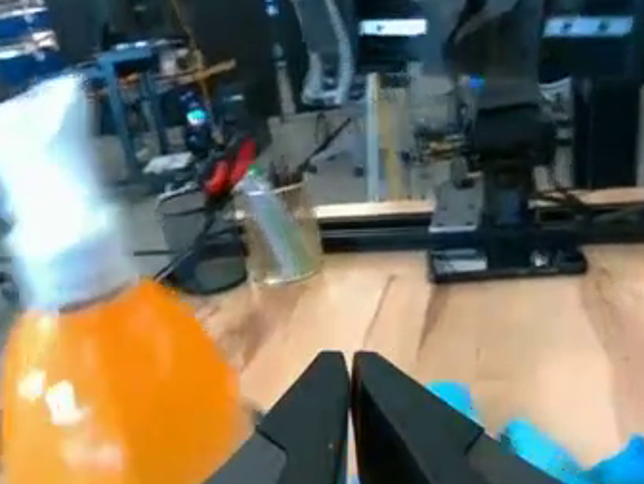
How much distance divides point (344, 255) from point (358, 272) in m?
0.056

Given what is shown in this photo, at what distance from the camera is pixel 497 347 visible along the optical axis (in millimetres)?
492

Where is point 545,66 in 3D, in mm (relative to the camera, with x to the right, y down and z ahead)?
(142, -112, 406)

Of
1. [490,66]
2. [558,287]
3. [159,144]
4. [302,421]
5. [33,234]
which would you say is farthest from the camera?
[159,144]

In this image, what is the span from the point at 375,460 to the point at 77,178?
0.488 feet

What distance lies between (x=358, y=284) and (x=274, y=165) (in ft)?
0.524

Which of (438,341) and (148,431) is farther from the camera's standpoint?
(438,341)

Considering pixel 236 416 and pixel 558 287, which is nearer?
pixel 236 416

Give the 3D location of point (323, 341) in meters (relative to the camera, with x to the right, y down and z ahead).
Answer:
(0.001, 0.086, 0.535)

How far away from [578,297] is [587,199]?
0.259 metres

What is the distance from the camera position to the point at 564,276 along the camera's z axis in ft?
1.940

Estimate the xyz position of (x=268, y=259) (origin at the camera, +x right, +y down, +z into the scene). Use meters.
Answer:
(-0.059, 0.019, 0.676)

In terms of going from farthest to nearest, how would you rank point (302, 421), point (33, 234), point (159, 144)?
point (159, 144), point (33, 234), point (302, 421)

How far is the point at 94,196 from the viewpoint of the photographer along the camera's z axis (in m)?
0.198

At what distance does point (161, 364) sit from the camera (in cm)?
20.2

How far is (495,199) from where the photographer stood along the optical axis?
65.6cm

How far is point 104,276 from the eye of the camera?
19.7cm

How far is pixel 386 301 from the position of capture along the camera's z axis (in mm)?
590

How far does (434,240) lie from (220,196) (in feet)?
0.784

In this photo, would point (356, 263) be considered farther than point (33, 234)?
Yes

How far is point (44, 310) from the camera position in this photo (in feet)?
0.637

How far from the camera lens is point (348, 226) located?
77.3 centimetres

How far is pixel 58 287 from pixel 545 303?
45.5 cm
